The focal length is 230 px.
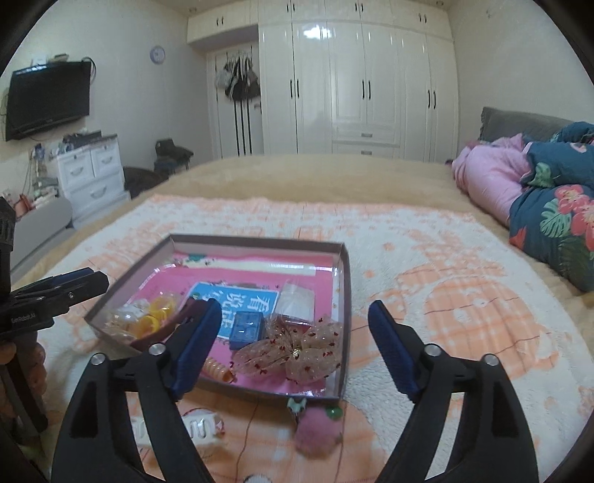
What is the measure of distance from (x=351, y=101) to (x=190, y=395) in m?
2.692

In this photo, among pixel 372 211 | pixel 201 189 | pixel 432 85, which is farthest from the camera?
pixel 432 85

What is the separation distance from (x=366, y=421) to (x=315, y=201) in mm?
519

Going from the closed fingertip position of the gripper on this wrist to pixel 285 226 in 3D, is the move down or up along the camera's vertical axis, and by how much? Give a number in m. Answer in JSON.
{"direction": "up", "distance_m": 0.071}

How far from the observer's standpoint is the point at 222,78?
99.09 inches

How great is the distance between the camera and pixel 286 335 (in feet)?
0.657

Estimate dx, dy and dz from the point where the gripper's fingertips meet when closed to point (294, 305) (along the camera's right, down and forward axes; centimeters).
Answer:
(-0.2, 2.7, 10.3)

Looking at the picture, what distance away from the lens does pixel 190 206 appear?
1.948 ft

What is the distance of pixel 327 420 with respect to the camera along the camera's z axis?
4.80 inches

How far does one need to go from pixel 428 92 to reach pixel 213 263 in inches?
112.19

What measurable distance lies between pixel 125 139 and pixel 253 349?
2.296 meters

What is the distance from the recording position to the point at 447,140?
2053mm

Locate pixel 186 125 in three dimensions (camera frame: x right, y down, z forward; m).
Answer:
(-1.392, -1.540, 2.414)

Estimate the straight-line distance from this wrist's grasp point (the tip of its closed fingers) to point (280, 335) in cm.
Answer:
8.6

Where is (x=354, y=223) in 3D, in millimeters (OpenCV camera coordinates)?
(120, -42, 450)

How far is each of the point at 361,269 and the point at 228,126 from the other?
3.334m

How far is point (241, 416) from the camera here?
147 mm

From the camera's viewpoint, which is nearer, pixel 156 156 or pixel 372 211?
pixel 372 211

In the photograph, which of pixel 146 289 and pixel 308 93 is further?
pixel 308 93

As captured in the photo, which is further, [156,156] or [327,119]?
[327,119]

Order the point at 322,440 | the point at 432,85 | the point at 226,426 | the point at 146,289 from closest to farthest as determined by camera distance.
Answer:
the point at 322,440, the point at 226,426, the point at 146,289, the point at 432,85

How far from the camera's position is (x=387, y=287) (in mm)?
278

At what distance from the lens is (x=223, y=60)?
7.858ft

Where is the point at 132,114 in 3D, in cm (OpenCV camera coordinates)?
(-155.5, -124.5, 150.2)

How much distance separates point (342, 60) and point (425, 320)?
270.8 cm

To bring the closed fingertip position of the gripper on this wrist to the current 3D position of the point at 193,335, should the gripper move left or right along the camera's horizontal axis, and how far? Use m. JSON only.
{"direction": "left", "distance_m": 0.041}

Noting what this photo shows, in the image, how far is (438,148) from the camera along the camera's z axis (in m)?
2.134
